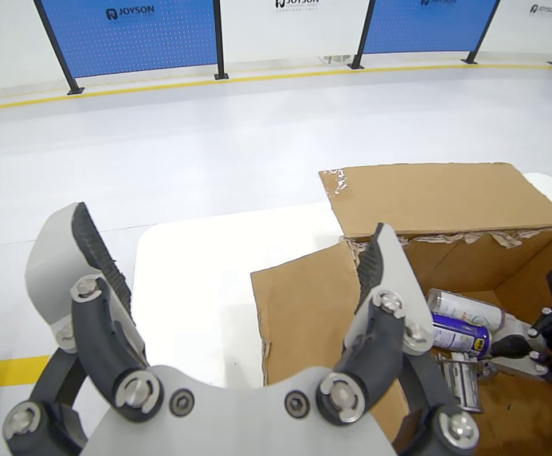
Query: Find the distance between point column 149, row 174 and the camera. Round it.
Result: 162 centimetres
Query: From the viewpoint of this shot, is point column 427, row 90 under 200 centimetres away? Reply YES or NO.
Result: NO
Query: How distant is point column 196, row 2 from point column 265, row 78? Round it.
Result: 90 centimetres
